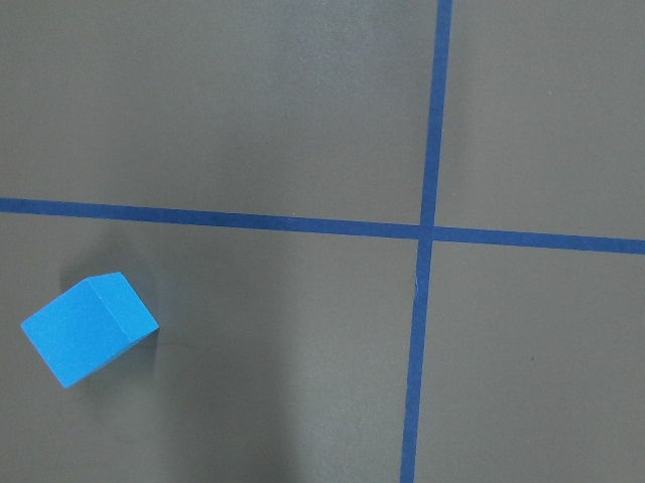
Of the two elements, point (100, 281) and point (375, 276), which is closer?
point (100, 281)

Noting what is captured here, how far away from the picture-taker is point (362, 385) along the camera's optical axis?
1.081ft

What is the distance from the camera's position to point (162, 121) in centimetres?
32.4

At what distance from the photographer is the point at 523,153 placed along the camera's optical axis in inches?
12.73

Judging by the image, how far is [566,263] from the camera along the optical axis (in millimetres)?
326

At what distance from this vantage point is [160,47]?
0.32 meters

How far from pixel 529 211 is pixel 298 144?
0.551 ft

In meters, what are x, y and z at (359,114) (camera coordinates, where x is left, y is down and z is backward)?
(-0.025, -0.087, -0.323)

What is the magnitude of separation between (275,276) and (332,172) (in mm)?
83

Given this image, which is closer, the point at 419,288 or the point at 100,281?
the point at 100,281

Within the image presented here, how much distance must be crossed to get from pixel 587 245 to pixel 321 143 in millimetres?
199

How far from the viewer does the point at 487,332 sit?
328mm

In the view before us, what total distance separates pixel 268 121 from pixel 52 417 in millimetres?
261

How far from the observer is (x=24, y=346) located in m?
0.33

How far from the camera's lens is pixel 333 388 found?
330mm

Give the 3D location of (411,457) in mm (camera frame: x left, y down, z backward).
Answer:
(-63, 155, -330)

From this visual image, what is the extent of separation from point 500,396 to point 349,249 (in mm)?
150

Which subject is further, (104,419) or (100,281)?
(104,419)

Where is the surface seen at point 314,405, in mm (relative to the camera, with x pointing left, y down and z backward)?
(6, 117, -330)

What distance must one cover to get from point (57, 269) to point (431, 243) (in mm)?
264

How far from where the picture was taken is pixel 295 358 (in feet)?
1.08
